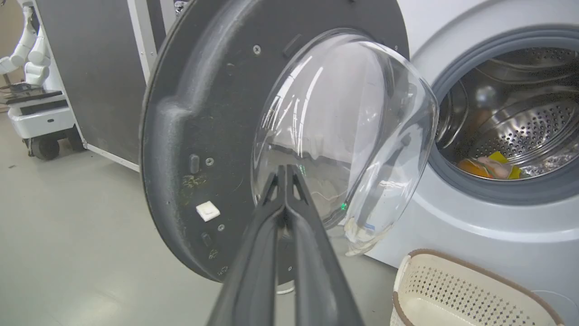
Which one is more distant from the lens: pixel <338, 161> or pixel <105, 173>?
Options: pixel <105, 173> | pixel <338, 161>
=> pixel <105, 173>
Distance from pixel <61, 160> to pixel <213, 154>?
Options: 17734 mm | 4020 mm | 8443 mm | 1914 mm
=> 1914 mm
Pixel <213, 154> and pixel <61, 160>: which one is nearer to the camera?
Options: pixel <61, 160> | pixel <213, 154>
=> pixel <213, 154>
